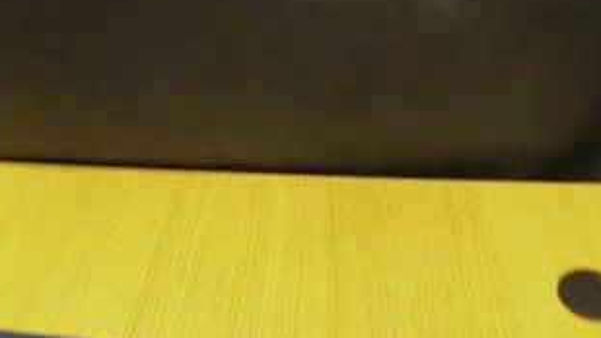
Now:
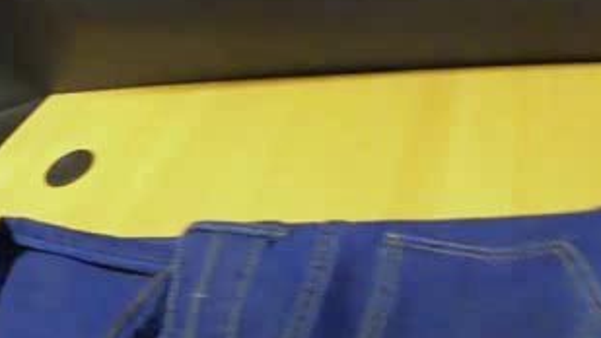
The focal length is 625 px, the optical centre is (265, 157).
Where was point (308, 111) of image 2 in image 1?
out of view
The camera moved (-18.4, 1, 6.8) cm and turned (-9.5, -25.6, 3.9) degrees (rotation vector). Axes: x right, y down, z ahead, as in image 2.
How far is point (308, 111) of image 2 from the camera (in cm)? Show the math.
Same point in image 1: out of view, so can't triangulate
Depth: about 57.4 cm
